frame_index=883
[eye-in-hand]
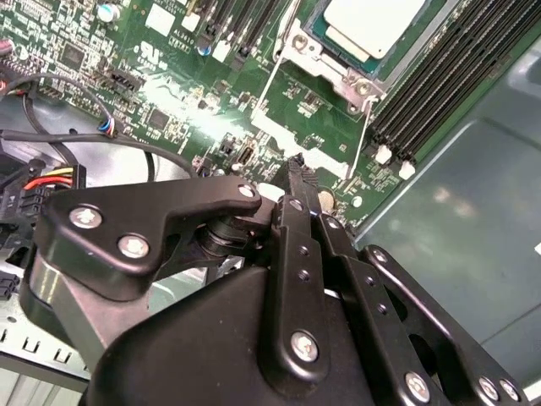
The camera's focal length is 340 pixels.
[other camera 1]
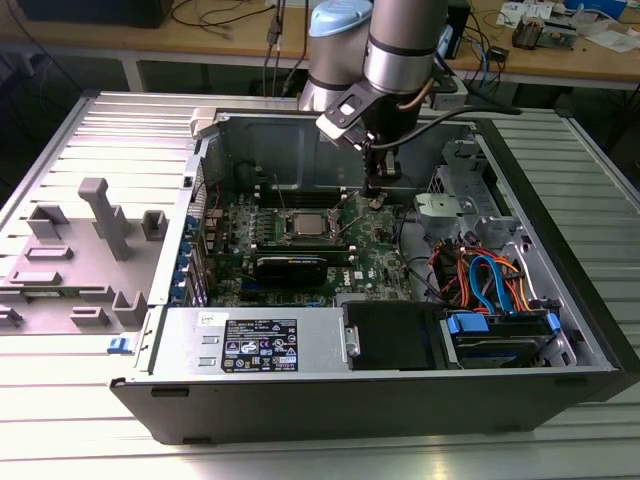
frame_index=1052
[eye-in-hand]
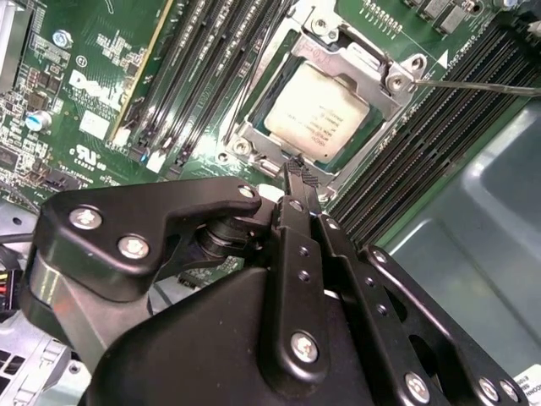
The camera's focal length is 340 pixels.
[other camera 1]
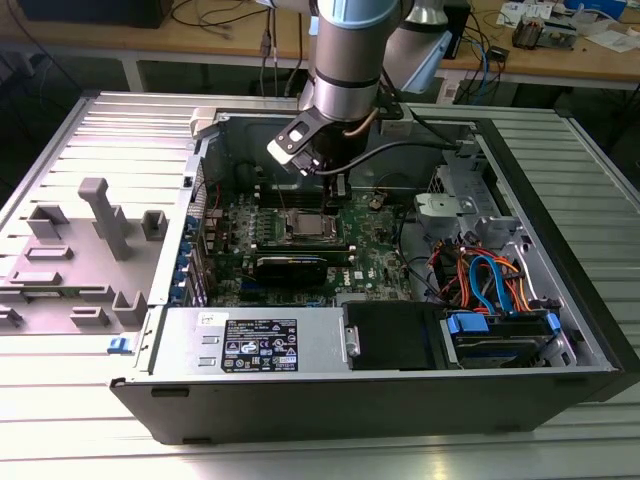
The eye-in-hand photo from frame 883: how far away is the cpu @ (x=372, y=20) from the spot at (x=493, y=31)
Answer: roughly 0.07 m
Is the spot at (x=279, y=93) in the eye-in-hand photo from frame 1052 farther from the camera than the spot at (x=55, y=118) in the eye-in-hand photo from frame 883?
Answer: no
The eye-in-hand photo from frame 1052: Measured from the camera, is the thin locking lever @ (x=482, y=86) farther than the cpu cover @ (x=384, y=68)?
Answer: no
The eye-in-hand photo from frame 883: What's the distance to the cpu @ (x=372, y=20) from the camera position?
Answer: roughly 0.18 m
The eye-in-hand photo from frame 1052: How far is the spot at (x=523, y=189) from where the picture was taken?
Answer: roughly 0.16 m
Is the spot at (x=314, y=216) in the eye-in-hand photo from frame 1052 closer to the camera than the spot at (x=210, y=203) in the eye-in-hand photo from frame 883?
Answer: no
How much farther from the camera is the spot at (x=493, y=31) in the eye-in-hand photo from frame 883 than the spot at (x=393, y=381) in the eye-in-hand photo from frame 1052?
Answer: 0.12 m
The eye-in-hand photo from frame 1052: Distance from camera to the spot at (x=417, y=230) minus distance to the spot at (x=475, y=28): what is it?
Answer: roughly 0.05 m
